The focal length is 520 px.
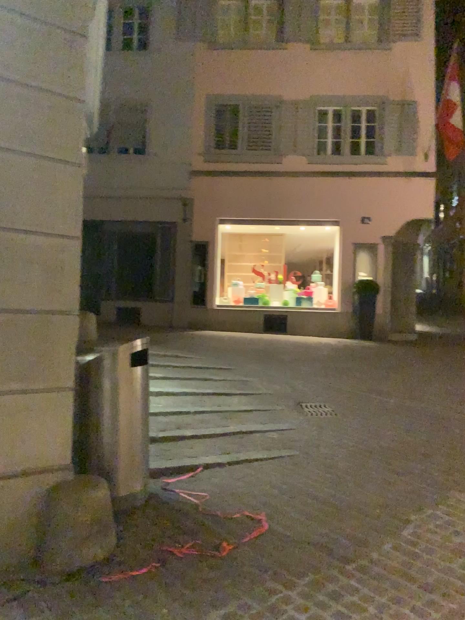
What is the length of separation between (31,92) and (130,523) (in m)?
2.78

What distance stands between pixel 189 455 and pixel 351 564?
1.89m

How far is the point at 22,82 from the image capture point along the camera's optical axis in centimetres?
306

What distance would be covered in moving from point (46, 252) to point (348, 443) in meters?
3.17

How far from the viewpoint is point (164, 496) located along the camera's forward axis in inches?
147

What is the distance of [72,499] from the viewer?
304 centimetres

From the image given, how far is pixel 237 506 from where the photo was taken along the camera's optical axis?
359cm

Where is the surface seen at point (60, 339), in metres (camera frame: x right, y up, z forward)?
(-1.06, -0.22, 3.20)

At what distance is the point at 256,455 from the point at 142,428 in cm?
123

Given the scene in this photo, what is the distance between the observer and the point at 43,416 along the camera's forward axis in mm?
3137

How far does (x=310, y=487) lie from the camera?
3883mm

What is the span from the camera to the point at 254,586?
2695mm

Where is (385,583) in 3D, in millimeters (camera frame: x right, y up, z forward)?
(807, -1474, 2711)

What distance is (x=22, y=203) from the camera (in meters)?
3.06

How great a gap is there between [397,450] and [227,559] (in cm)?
223

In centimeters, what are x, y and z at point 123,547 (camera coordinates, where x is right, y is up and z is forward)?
(-65, -147, 311)

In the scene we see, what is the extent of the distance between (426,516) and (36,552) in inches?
97.0

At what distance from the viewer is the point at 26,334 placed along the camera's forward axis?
10.1 ft
